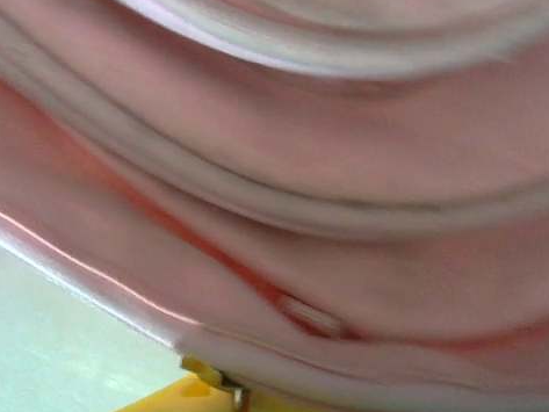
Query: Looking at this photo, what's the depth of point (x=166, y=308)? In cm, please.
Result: 6.8 centimetres
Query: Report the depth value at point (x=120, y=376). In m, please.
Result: 0.156 metres
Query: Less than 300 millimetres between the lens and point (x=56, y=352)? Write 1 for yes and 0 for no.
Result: 1
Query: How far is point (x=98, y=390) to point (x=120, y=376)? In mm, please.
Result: 10 millimetres
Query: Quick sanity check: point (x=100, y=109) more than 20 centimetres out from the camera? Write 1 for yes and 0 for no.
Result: 0
